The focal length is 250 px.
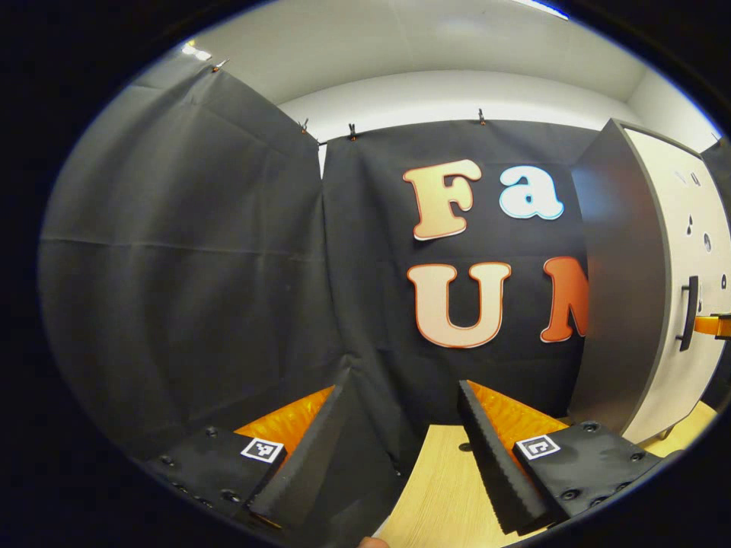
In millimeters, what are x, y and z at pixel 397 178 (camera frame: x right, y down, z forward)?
(115, -430, 891)

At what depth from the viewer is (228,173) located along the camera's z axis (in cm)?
52.5

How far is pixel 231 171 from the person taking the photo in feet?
1.758

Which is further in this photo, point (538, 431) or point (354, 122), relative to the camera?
point (354, 122)

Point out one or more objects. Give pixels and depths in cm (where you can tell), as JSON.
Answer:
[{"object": "black cloth wall", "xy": [218, 266], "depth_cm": 50.2}, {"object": "wooden table", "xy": [446, 487]}, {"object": "handle", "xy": [690, 313]}, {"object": "cabinet", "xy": [617, 281]}]

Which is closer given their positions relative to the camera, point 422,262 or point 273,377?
point 273,377

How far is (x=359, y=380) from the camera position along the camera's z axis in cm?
85.1

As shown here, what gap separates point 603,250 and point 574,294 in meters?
0.275

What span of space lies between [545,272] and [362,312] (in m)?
0.675

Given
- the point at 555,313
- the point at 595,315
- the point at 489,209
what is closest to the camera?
the point at 595,315

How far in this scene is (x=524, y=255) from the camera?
687 millimetres

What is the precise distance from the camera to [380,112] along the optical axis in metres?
1.007

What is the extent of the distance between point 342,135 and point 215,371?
1223 mm

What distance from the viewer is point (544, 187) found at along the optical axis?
26.11 inches

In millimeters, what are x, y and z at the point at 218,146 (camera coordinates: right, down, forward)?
(-410, -379, 475)

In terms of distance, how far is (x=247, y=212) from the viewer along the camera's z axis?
1.958 ft

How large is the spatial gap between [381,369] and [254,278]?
603mm

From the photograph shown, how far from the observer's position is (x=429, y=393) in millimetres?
817
